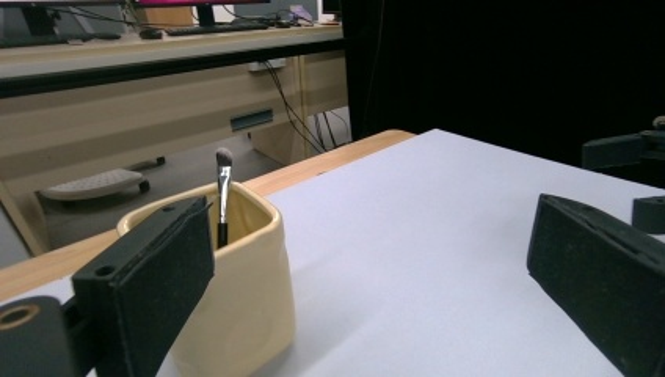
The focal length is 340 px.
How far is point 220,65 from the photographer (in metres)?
1.050

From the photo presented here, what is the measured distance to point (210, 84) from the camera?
138.1cm

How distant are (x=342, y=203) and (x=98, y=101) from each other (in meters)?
1.143

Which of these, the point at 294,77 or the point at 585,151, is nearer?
the point at 585,151

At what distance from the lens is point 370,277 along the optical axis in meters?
0.311

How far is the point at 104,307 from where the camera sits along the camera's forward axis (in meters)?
0.056

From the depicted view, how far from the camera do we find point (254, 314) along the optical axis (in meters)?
0.208

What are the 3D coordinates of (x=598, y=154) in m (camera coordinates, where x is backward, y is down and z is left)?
(-0.293, -0.029, -0.230)

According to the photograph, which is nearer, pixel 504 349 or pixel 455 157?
pixel 504 349

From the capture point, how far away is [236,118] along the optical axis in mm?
1519

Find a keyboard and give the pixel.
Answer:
(212,29)

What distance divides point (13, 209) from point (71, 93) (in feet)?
1.403

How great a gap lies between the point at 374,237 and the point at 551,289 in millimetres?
279

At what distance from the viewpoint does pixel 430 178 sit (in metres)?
0.477

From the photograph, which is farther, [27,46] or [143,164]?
[143,164]

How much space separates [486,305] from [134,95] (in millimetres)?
1337

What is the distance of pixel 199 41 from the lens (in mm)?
1282

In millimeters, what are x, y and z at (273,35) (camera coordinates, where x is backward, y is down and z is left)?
(-1325, -597, 233)
